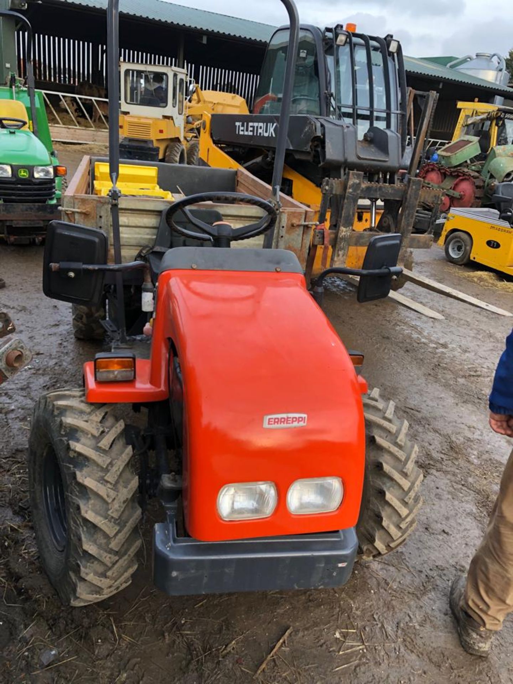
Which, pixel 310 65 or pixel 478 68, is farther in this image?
pixel 478 68

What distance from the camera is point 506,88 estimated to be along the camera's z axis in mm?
25609

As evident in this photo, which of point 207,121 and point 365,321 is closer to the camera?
point 365,321

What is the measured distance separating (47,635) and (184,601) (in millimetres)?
541

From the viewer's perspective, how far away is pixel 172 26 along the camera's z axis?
1822 centimetres

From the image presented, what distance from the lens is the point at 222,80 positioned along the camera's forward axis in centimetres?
2347

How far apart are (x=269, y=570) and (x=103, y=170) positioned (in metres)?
3.83

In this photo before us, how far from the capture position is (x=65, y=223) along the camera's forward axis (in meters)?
2.23

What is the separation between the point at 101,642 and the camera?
2.13 meters

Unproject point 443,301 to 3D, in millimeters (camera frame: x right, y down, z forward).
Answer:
(2362, -515, 6984)

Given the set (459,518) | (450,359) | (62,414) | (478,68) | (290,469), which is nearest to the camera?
(290,469)

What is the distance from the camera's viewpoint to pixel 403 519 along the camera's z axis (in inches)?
88.6

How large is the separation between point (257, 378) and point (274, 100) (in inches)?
257

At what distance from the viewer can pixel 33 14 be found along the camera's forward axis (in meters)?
18.6

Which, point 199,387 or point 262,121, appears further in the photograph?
point 262,121

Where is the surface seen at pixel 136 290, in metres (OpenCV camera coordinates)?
(-0.82, -0.35, 3.78)

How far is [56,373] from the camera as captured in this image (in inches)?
159

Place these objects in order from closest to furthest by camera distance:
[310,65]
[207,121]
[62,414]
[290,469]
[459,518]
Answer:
[290,469], [62,414], [459,518], [310,65], [207,121]

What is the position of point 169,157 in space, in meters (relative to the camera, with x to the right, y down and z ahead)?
(-2.00, -4.20, 12.63)

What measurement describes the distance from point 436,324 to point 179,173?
3200 millimetres

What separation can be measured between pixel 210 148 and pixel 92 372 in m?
6.39

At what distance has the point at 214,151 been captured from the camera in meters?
7.78

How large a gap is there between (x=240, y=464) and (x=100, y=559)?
2.18 ft
